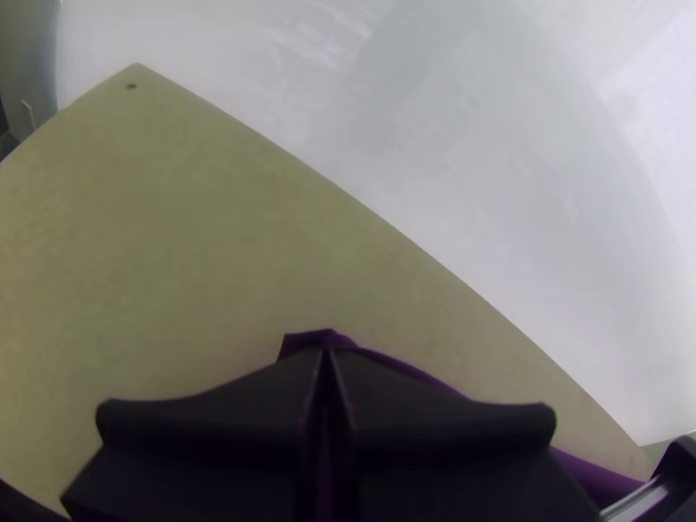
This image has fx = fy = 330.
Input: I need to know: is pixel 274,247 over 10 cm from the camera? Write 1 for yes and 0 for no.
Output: 1
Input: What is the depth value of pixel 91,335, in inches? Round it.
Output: The camera is 5 in from pixel 91,335.
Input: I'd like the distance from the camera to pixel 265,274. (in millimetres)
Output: Looks like 181 mm.
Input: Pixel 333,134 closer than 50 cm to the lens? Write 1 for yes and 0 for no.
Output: 1
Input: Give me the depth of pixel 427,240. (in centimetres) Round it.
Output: About 40 cm from the camera.
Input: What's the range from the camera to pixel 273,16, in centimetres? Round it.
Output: Close to 25 cm.
